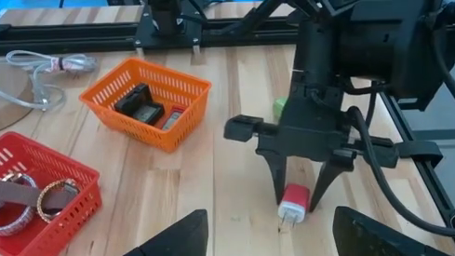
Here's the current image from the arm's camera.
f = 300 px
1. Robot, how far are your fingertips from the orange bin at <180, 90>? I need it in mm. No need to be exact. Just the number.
393
